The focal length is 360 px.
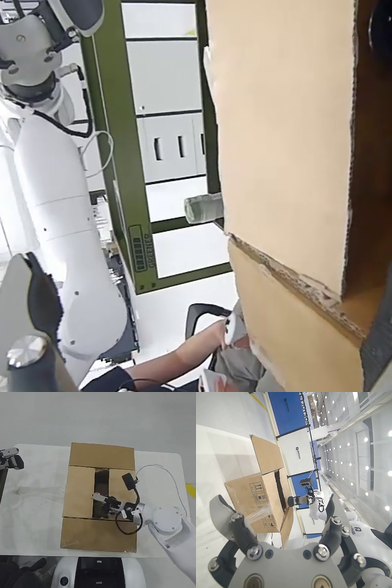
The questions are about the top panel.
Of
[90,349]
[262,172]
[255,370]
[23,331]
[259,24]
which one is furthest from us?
[255,370]

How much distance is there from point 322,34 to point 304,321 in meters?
0.145

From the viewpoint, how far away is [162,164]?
6.413 ft

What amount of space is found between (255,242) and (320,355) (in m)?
0.085

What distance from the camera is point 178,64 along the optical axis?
1.732m

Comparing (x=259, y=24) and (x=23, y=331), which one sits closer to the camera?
(x=23, y=331)

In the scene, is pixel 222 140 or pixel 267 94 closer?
pixel 267 94

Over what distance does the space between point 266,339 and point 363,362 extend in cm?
18.1

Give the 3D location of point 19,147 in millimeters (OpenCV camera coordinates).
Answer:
(-229, -60, 478)

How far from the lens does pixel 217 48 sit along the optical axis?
227 millimetres

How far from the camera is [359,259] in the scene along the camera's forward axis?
20.2cm

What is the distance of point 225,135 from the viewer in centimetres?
24.4

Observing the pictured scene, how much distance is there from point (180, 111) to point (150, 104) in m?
0.159

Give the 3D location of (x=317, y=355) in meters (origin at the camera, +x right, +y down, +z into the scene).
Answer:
(0.067, 0.090, 0.186)

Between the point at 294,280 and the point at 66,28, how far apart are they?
343 mm

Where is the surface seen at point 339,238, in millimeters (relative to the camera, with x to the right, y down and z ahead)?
(67, 20, 164)

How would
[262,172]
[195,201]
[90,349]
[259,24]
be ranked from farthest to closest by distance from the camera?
[195,201] > [90,349] > [262,172] > [259,24]

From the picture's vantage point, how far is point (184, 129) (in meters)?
1.909

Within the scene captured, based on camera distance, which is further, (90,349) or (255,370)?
(255,370)

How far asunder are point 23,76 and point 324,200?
1.225 feet

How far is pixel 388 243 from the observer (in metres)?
0.217

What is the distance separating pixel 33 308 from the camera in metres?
0.097

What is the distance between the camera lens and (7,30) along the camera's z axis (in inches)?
14.94
